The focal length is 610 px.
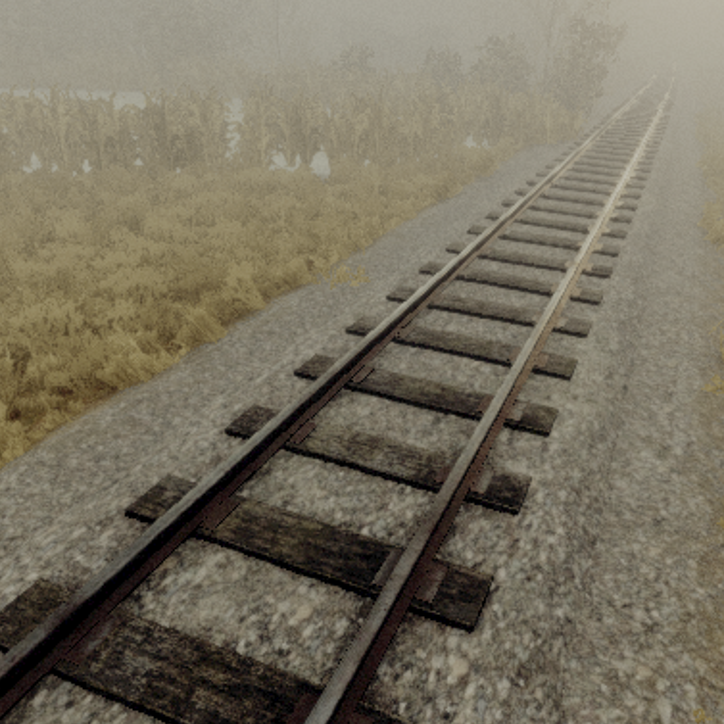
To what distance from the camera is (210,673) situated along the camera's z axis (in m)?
3.37

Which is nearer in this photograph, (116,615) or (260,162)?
(116,615)

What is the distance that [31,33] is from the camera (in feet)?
104

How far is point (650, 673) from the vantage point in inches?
131

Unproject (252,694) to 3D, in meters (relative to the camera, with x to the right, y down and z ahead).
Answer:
(-0.52, 1.67, 3.24)

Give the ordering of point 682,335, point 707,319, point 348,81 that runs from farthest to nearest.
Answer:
point 348,81
point 707,319
point 682,335

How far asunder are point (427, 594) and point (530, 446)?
180 centimetres

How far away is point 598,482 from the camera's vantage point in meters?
4.71

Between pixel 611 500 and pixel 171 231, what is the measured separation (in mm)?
9089

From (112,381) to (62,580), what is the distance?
3.10 m

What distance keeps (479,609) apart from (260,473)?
203 centimetres

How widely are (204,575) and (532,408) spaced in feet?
9.81

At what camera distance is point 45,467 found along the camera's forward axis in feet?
17.4

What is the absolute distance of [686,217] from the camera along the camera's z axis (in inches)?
461

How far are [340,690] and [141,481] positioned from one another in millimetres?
2473

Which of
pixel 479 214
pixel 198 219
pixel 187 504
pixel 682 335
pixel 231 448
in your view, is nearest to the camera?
pixel 187 504

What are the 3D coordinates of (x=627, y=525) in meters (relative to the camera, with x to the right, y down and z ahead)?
(2.00, 1.22, 4.34)

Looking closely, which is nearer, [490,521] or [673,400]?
[490,521]

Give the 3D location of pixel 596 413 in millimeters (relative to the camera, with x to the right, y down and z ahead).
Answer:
(2204, 483, 5451)

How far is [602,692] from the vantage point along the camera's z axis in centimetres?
326

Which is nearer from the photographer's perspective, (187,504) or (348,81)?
(187,504)

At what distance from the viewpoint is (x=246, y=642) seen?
3573 millimetres

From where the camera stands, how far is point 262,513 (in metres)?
4.39
